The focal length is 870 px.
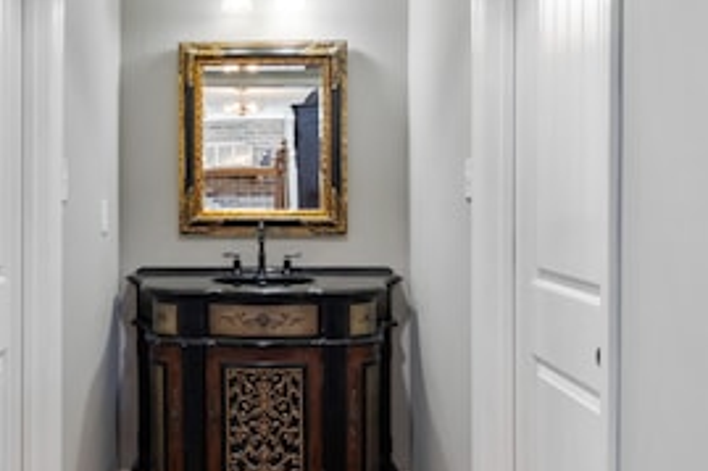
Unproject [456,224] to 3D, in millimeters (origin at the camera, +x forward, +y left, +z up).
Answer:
(2761, -302, 35)

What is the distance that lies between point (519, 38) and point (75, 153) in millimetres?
1321

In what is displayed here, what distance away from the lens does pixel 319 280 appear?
339 cm

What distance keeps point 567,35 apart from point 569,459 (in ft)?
3.10

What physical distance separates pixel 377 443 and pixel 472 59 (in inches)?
54.9

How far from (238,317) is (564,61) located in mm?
1415

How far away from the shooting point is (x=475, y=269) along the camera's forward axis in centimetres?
246

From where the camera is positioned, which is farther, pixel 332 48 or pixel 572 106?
pixel 332 48

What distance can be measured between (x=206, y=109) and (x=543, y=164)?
5.64 ft

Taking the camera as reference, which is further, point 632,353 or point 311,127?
point 311,127

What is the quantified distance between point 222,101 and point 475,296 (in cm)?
153

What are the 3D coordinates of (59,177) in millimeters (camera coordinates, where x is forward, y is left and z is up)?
(2298, 810, 159)

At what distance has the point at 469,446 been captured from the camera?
8.40 feet

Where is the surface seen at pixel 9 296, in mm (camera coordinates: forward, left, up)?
(2124, 881, -155)

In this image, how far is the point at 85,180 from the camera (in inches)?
108

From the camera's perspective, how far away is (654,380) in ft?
4.69

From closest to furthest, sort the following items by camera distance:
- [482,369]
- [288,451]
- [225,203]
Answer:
[482,369] < [288,451] < [225,203]

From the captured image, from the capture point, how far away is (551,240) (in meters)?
2.15

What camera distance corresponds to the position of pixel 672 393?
1.37m

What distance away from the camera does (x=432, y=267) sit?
313cm

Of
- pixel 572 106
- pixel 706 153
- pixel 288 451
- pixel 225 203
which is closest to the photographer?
pixel 706 153

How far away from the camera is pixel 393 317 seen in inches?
138

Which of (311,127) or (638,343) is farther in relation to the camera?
(311,127)
